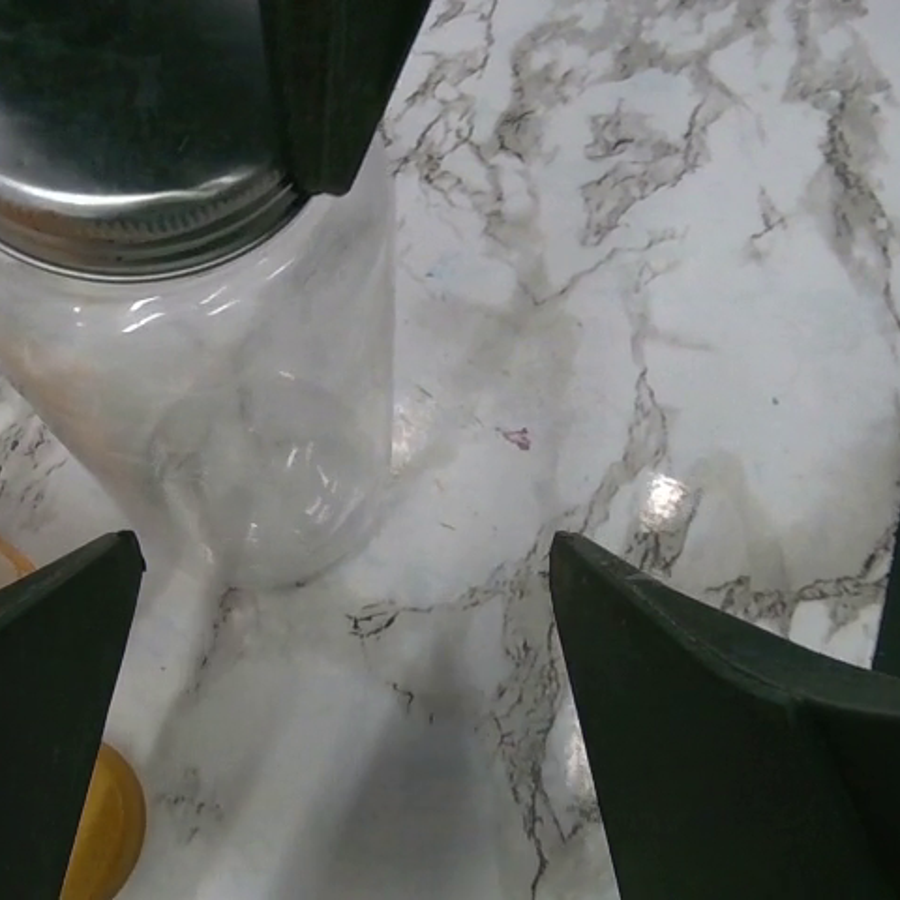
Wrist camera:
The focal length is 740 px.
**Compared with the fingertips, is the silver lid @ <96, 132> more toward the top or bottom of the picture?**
top

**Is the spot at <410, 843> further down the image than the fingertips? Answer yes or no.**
yes

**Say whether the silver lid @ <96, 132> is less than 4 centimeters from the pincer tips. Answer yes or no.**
no

